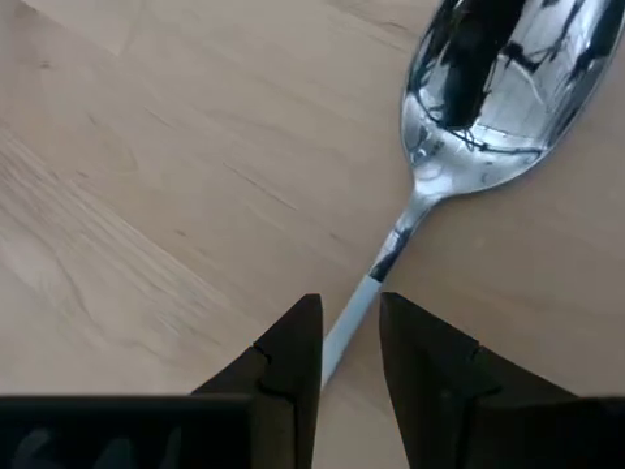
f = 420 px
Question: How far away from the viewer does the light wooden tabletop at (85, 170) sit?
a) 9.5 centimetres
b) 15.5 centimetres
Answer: b) 15.5 centimetres

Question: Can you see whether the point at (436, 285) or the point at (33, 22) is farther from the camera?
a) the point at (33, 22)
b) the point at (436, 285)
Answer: a) the point at (33, 22)

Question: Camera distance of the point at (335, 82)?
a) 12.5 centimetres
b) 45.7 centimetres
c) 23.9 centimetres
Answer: a) 12.5 centimetres

